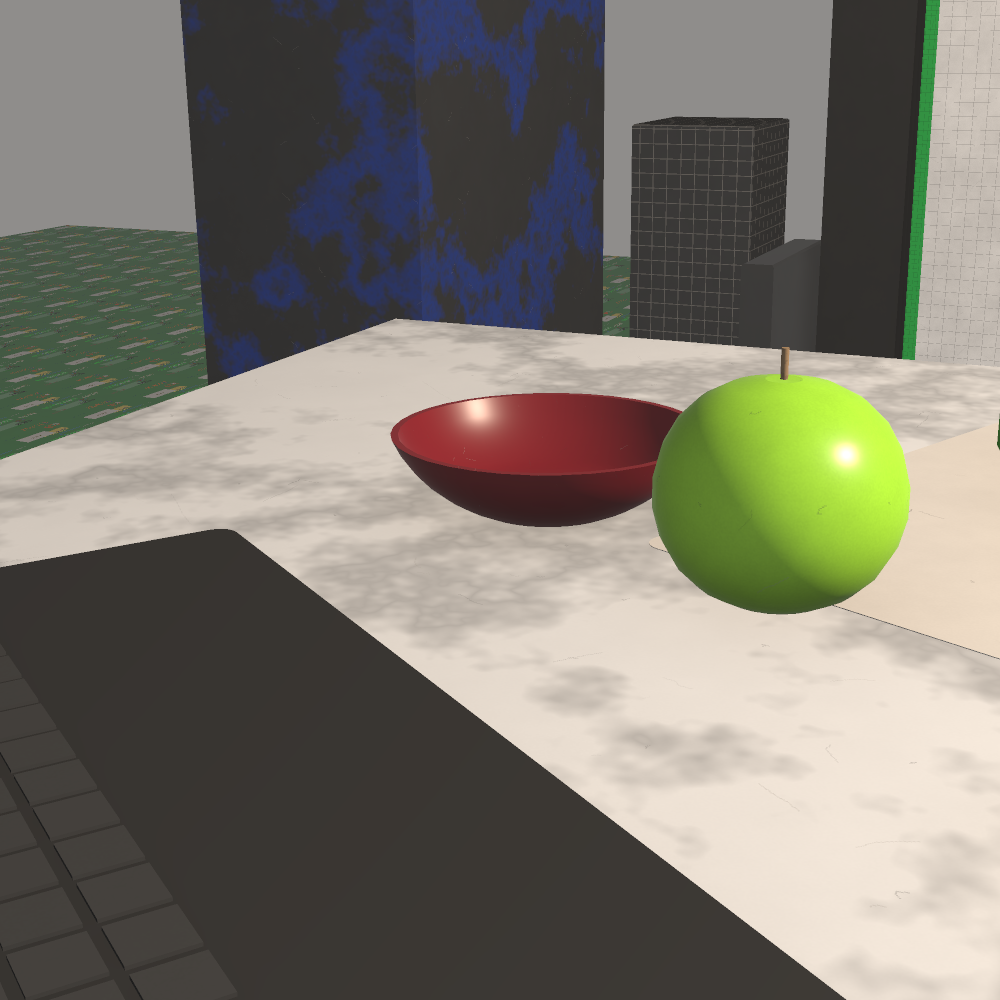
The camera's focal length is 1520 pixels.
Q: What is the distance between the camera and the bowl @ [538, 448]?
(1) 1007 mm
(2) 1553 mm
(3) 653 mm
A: (3)
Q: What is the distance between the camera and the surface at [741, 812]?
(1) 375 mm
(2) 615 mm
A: (1)
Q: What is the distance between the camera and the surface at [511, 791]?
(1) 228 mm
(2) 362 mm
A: (2)
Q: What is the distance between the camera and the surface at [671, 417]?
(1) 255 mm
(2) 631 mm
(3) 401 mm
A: (2)
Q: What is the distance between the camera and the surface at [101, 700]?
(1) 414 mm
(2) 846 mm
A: (1)
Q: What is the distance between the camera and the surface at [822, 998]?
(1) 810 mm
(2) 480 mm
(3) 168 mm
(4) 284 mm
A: (4)
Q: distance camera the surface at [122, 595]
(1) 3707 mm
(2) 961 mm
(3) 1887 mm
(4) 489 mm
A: (4)
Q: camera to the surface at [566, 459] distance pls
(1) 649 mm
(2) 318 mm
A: (1)
